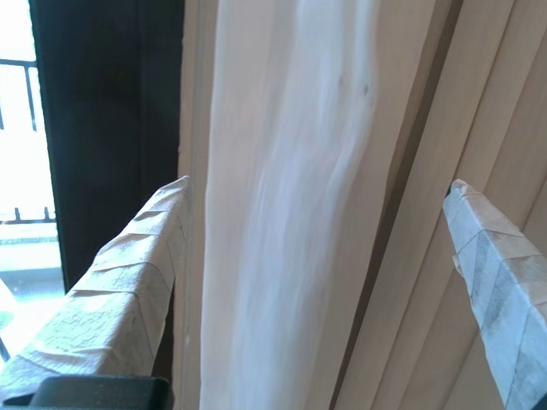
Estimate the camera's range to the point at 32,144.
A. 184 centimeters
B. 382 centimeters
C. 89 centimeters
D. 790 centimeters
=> A
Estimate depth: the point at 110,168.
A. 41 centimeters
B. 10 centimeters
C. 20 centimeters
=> A
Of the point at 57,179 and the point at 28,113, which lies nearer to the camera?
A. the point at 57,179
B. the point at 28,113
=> A
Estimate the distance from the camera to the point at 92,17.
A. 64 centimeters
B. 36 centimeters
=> B
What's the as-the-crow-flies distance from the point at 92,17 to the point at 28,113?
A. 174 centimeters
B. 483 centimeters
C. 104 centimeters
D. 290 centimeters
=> A
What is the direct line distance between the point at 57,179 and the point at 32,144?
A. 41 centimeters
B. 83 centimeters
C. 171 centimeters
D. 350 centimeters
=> C
